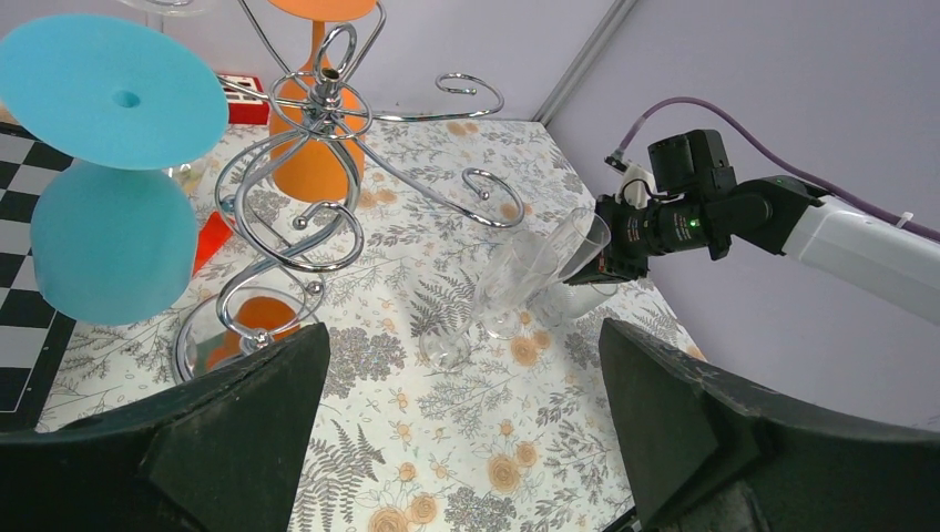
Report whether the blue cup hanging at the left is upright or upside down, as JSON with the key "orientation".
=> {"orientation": "upside down"}
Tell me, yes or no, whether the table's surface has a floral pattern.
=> Yes, it has flowers and leaves.
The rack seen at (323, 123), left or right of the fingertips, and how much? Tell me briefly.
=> Should be 8.3 cm left.
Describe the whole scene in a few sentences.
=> A curly chrome rack holding blue and orange drinkware stands on a table with a floral-patterned surface, and part of a black-and-white checkered board shows at the left. Clear glasses are near the middle of the table, where another robot arm with a black gripper and a purple cable reaches in from the right. Two dark gripper fingers frame the bottom of the view, in front of plain pale walls.
